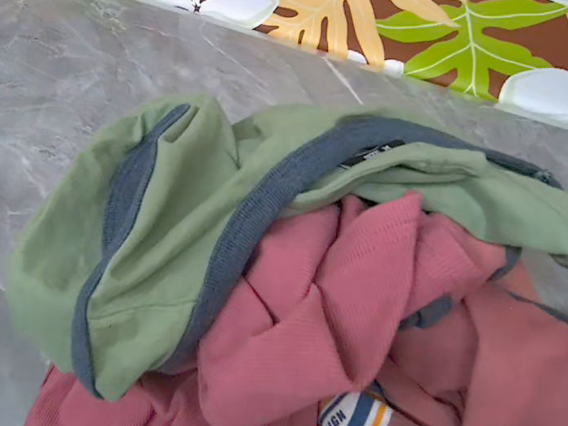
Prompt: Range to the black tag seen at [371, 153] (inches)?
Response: Around 10.3 in.

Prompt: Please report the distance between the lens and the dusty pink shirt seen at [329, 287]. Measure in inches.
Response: Around 9.2 in.

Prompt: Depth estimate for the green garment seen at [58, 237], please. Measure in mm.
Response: Around 258 mm.

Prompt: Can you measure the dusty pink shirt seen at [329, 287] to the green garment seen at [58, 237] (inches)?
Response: Around 5.2 in.

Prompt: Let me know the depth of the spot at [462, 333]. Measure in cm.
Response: Around 27.6 cm.

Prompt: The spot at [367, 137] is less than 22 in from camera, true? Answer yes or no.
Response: Yes.

